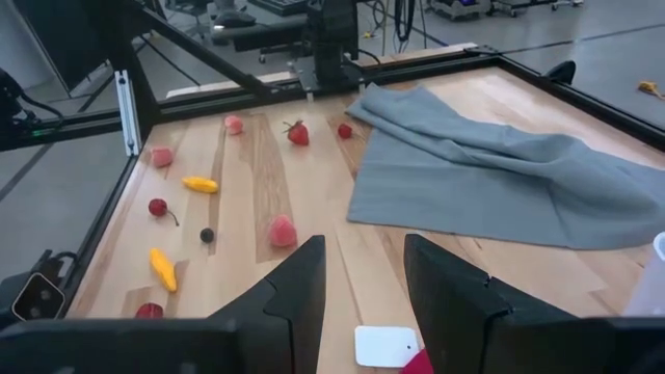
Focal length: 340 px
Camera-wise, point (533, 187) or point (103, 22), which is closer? point (533, 187)
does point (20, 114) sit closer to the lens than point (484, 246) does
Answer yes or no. no
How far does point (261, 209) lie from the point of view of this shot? about 42.1 cm
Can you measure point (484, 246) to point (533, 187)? about 11.3 cm
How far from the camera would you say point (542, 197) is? about 38.3 cm
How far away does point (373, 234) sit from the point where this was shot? about 37.2 cm
